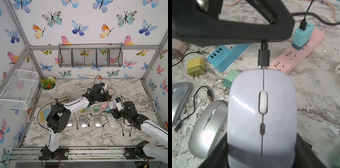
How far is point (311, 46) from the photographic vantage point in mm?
236

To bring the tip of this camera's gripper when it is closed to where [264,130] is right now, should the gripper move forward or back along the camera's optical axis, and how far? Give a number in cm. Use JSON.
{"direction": "back", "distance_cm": 2.9}

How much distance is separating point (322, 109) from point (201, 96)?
0.986 feet

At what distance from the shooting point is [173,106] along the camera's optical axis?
0.236 meters

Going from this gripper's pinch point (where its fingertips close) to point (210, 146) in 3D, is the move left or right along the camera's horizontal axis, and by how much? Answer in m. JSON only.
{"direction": "left", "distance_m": 0.093}

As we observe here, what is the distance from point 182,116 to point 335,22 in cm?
50.5

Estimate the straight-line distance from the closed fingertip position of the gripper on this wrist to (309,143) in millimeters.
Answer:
148

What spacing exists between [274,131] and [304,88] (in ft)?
0.630

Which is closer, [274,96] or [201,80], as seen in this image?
[274,96]

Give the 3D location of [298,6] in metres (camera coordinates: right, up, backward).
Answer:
(0.158, 0.273, -0.346)

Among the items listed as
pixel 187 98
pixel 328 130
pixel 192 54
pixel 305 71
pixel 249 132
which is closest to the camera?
pixel 249 132

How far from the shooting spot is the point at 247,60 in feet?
0.930

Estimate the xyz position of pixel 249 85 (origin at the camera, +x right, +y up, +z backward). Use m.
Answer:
(-0.005, -0.001, -0.073)

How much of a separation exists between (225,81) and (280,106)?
0.632 ft

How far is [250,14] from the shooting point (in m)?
0.368

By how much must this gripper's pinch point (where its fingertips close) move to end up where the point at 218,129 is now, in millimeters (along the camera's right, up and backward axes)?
(-81, -40, -105)

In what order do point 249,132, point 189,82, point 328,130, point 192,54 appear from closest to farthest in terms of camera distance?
1. point 249,132
2. point 328,130
3. point 189,82
4. point 192,54

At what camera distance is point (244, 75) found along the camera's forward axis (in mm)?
76

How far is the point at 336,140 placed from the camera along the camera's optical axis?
178mm

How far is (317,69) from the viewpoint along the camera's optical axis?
0.789 feet

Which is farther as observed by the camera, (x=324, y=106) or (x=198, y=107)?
(x=198, y=107)

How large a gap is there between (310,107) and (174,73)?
40.3 cm

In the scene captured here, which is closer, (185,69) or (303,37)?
(303,37)

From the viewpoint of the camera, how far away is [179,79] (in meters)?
0.295

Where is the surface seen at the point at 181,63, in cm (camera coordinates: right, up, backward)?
(-24.6, 6.4, -32.0)

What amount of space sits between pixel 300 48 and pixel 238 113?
23.2 centimetres

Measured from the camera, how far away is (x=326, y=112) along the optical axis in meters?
0.199
